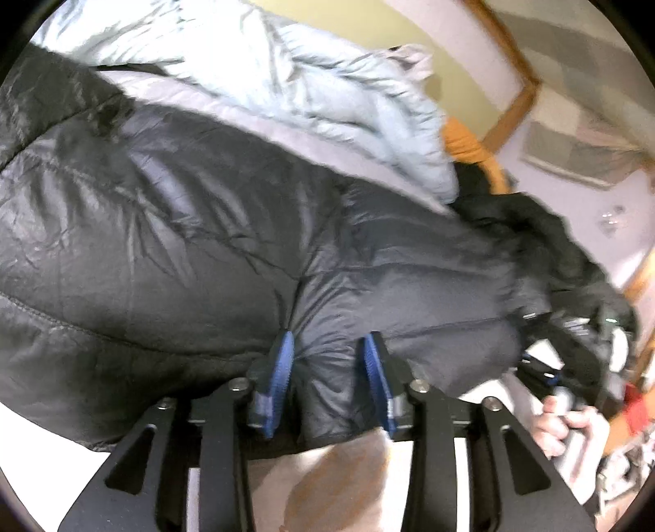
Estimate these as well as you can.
How much distance separates the camera from point x=267, y=413 in centimeters?

6.6 cm.

How far is point x=482, y=131 from me, looking through this camera in centimeters?

95.4 cm.

Ranking point x=256, y=387 and point x=300, y=279 by distance from the camera, which comes out farther?

Point x=300, y=279.

Estimate the true distance between point x=196, y=313 and point x=267, y=413. In centimeters, please.

5.2 cm.

